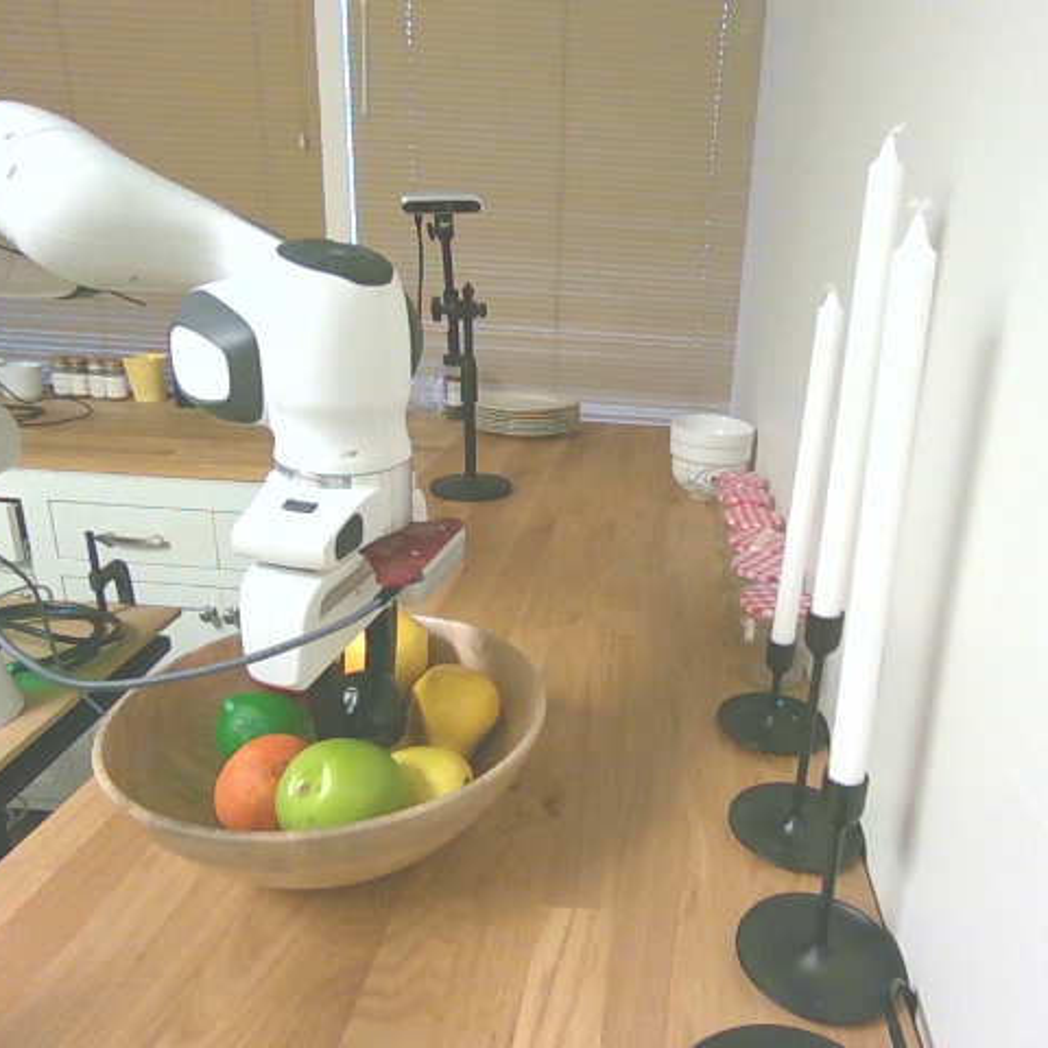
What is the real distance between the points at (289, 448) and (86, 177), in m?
0.293
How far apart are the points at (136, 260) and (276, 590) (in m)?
0.335
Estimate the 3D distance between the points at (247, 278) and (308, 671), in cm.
24.5
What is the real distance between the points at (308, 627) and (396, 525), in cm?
8.7
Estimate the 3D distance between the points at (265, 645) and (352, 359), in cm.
17.8
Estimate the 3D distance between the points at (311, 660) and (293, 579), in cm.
5.8
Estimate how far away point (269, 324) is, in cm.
50.6
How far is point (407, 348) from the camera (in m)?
0.530
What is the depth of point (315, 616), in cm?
52.7
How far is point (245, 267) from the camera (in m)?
0.678
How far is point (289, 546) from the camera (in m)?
0.497
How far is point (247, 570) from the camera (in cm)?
51.1
